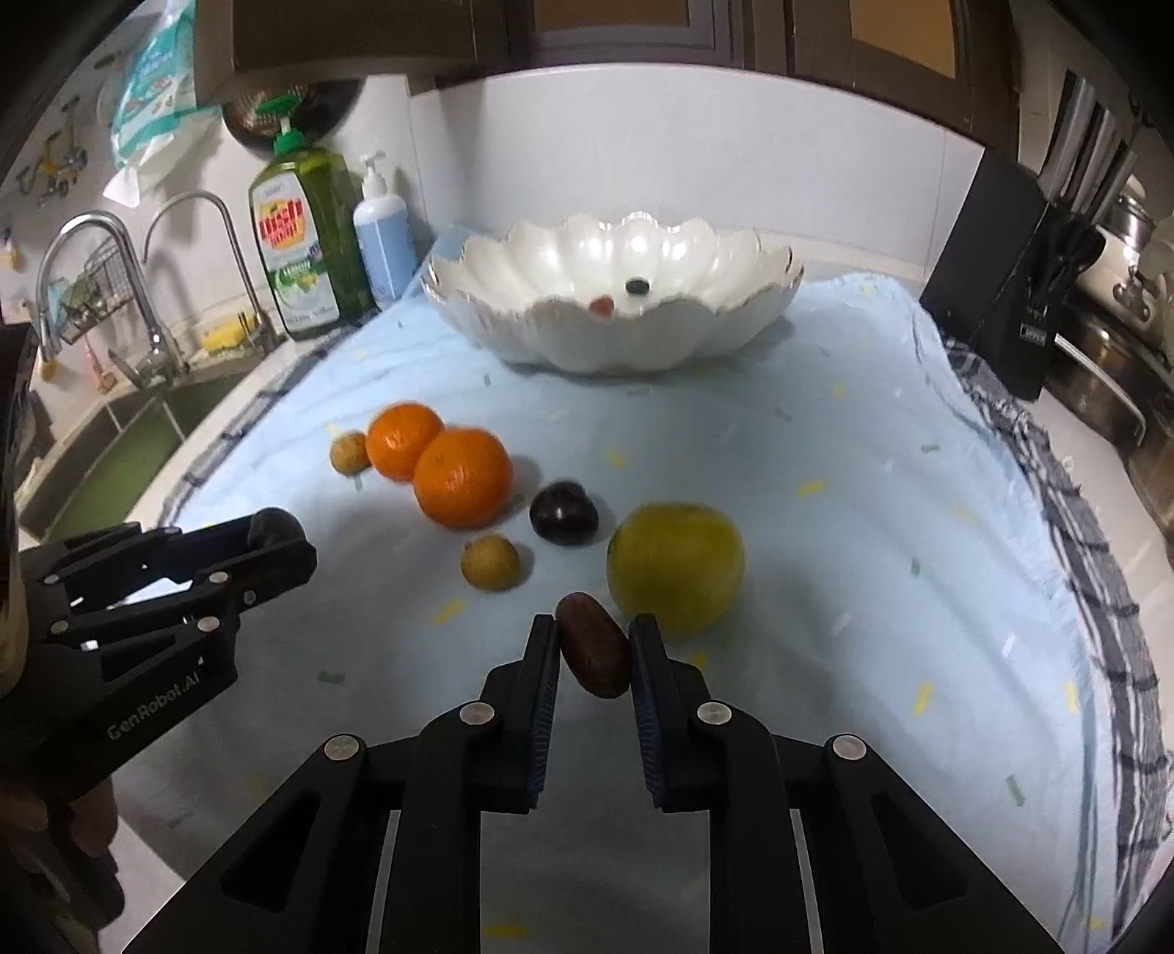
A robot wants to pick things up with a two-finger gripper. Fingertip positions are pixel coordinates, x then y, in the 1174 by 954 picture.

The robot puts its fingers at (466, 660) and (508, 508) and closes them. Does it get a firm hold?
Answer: No

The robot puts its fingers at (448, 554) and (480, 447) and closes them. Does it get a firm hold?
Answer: Yes

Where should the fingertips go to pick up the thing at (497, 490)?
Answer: [[400, 519], [536, 471]]

